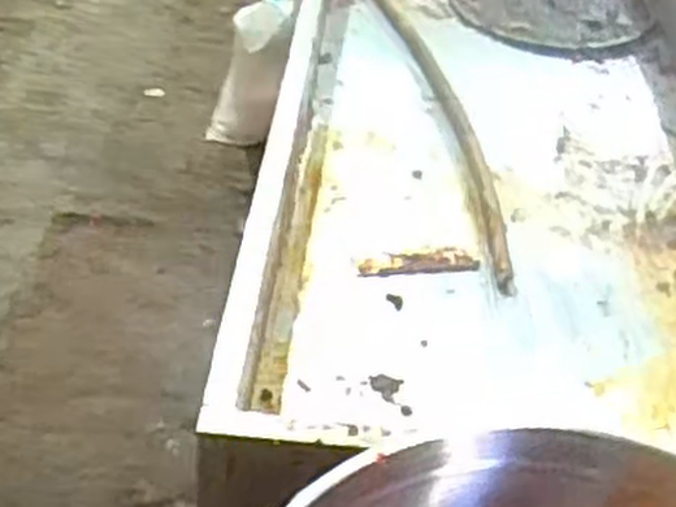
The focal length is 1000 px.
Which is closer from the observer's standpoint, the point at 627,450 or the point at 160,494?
the point at 627,450

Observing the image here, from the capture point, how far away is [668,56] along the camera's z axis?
2.159 m

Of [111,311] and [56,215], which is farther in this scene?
[56,215]

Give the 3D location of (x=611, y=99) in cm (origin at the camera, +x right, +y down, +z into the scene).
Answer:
(55.4, -31.2, 199.1)

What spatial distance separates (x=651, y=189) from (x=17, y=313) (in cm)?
145.7

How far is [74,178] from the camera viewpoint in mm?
2807

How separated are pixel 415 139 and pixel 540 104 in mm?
329

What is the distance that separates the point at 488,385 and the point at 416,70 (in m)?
0.888

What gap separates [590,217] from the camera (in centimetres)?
164.5

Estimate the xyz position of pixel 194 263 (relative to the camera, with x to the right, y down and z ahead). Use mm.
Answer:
(-345, 22, 2459)

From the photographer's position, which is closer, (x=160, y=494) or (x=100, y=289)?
(x=160, y=494)

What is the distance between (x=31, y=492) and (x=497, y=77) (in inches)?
48.31

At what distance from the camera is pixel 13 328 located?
7.646 ft

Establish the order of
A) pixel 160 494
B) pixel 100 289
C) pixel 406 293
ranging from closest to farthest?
1. pixel 406 293
2. pixel 160 494
3. pixel 100 289

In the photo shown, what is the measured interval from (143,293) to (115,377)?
0.898ft

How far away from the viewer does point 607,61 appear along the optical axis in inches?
83.55

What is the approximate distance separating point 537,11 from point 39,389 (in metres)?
1.375

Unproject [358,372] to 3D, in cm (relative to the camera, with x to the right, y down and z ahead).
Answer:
(2.7, 15.3, 130.4)

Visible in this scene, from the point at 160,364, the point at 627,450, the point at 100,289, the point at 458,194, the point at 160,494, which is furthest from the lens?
the point at 100,289

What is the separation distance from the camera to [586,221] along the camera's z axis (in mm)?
1634

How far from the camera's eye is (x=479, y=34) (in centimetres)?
219.2

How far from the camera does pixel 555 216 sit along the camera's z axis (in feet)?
5.354

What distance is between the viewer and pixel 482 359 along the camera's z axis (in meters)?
1.343
